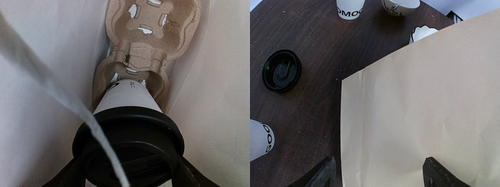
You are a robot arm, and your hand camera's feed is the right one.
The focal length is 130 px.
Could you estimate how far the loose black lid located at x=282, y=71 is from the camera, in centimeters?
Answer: around 21.9 centimeters
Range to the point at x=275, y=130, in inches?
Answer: around 8.1 inches
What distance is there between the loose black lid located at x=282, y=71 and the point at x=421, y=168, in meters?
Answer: around 0.290 meters
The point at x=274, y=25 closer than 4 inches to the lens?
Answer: no
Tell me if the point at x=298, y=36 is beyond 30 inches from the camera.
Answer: no
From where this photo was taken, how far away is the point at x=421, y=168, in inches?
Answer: around 3.8 inches
